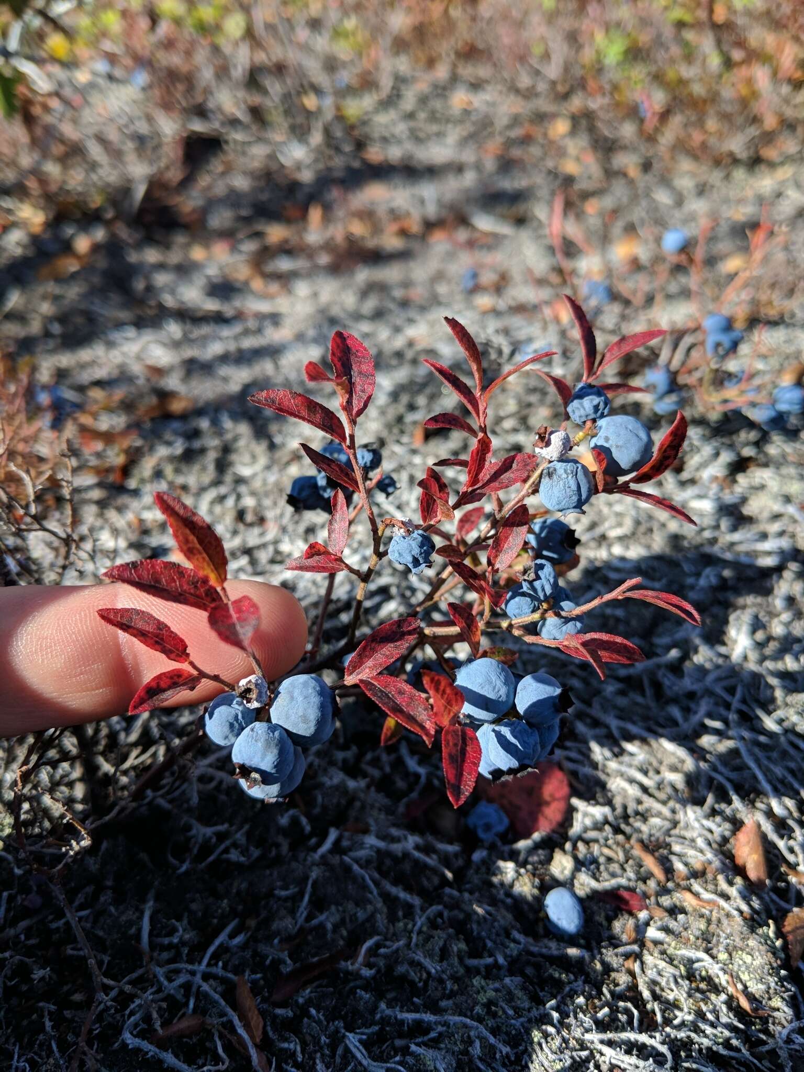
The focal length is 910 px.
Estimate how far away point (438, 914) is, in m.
0.14
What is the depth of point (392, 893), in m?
0.14
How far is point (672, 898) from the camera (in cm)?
14.0
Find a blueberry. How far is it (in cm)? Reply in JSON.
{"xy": [303, 708], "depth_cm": 10.9}
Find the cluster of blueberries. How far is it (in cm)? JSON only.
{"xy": [276, 734], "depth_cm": 10.7}
